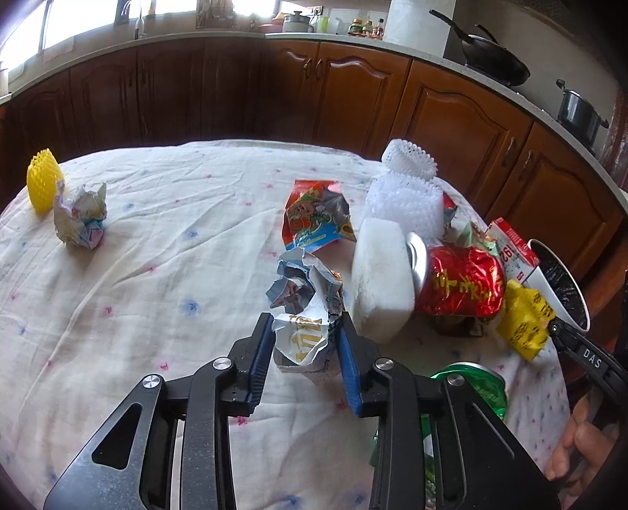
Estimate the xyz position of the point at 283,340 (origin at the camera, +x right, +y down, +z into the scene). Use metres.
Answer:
(-0.009, 0.038, 0.108)

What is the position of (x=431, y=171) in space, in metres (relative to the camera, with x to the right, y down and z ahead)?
(0.195, -0.131, 0.314)

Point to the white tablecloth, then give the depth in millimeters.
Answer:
(156,274), 162 millimeters

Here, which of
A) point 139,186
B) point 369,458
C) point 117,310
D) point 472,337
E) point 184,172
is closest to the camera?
point 369,458

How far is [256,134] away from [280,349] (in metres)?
1.509

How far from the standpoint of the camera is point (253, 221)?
0.717 ft

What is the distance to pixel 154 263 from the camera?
0.169 m

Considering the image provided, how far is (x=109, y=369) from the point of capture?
4.17 inches

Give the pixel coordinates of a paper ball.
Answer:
(81, 219)

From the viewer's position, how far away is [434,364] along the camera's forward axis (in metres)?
0.146

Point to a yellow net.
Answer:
(43,180)

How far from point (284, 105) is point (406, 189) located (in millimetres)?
1168

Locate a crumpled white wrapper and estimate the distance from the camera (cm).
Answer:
(302, 334), 10.7 cm

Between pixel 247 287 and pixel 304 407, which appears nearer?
pixel 304 407

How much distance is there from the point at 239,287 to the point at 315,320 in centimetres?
7.8

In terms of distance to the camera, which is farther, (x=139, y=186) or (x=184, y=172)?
(x=184, y=172)

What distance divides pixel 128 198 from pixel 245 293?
18.9 cm

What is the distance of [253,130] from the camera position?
1.356m

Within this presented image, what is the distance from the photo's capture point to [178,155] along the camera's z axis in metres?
0.293

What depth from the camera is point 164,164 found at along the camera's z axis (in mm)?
271

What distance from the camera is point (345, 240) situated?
0.723ft
